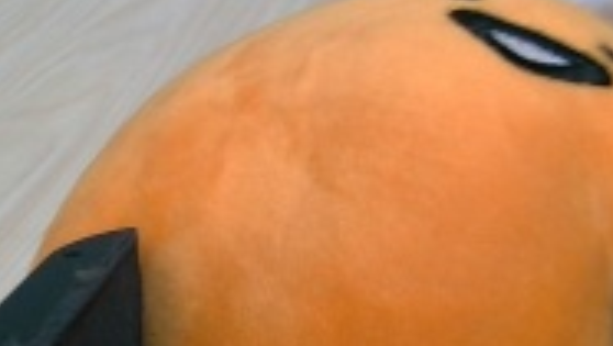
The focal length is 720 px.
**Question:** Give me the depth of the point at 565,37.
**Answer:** 9.8 cm

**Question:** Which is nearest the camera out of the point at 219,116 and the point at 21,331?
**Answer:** the point at 21,331

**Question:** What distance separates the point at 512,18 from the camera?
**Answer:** 9.9 cm

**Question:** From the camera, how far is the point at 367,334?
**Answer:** 7.9 cm

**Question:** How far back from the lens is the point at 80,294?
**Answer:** 7.2 cm

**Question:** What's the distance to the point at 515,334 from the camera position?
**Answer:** 7.8 cm

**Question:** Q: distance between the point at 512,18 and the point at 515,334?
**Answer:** 4.5 cm

